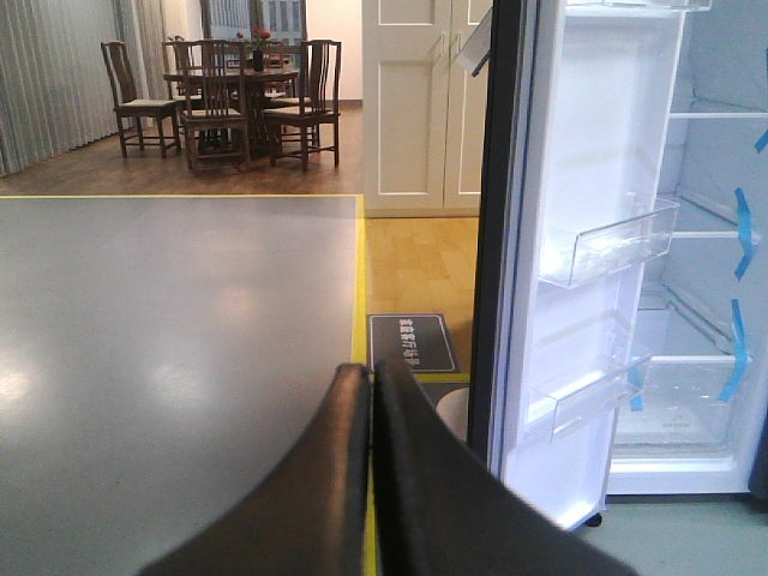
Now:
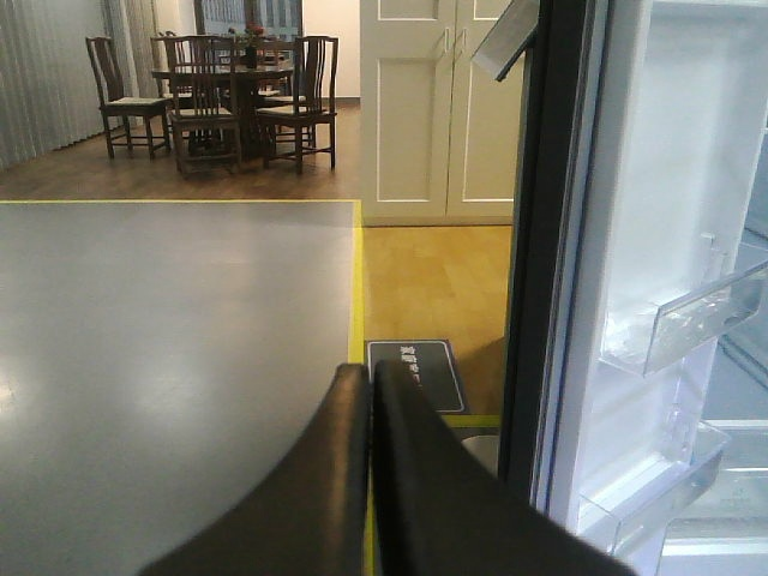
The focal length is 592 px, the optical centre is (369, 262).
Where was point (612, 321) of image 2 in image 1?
[547, 248]
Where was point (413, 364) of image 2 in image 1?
[410, 333]
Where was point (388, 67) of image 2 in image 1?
[388, 69]
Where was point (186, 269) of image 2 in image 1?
[202, 255]
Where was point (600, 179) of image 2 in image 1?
[534, 142]
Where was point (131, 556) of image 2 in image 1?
[169, 479]
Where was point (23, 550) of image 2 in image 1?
[76, 476]
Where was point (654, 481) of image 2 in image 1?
[595, 391]
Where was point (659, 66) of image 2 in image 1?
[578, 61]
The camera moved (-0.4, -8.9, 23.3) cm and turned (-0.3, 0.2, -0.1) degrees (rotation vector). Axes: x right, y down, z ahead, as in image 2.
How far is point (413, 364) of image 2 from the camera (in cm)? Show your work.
Match in image 1: (410, 333)
Lens distortion: small
With the camera's turn undone = (410, 333) rotated by (0.3, -0.2, 0.1) degrees = (408, 330)
Parallax in y = 330 − 364 = -34 px
Pixels from centre = 330 − 262 = 68 px
Depth = (focal length × move down − pixels from centre × move ahead) ÷ parallax = (592 × (-8.9) − 68 × 23.3) ÷ (-34) = (-5268.8 − 1584.4) ÷ (-34) = -6853.2 ÷ (-34) = 201.6 cm
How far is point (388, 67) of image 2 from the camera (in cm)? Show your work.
Match in image 1: (388, 69)
Lens distortion: small
With the camera's turn undone = (388, 69) rotated by (0.3, -0.2, 0.1) degrees = (386, 66)
Parallax in x = 386 − 388 = -2 px, too small to triangulate
Estimated depth ≈ 332.9 cm
